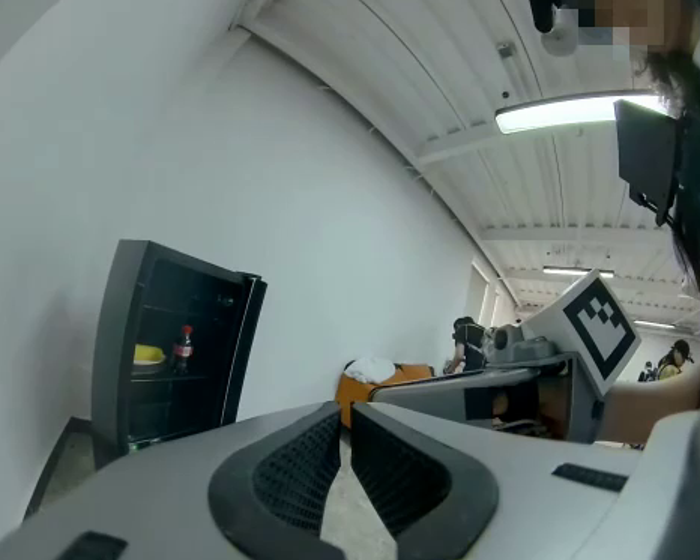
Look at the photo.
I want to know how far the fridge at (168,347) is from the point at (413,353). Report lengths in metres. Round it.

About 2.37 metres apart.

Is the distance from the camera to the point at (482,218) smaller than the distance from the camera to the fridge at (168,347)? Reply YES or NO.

NO.

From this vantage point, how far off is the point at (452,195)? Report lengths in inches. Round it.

Looks like 107 inches.

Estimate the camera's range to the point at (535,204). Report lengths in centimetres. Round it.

Approximately 234 centimetres.

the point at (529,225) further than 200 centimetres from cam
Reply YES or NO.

YES.

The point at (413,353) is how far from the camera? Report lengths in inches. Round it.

It's 98 inches away.

